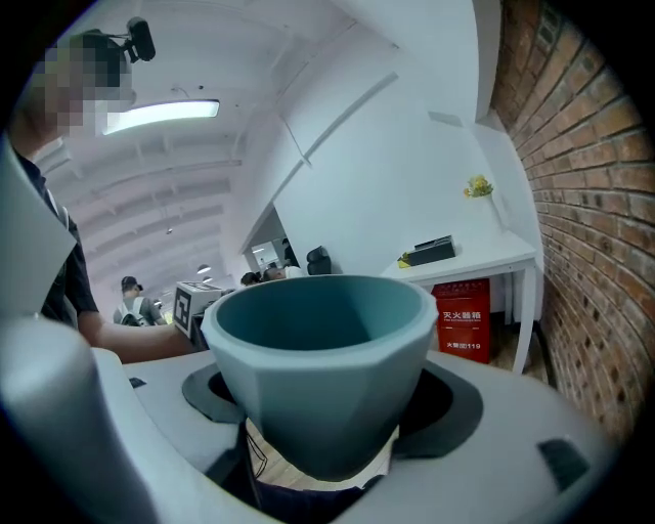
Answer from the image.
* **farther target (pixel [424, 272], pixel [331, 133]):** Pixel [331, 133].
* **dist pixel [331, 133] to pixel [424, 272]:** 1.51 m.
* **lens-to-pixel [470, 255] distance:** 0.56 m.
* **pixel [325, 173] z-depth:** 1.49 m.
* **pixel [372, 263] z distance from camera:** 1.54 m.
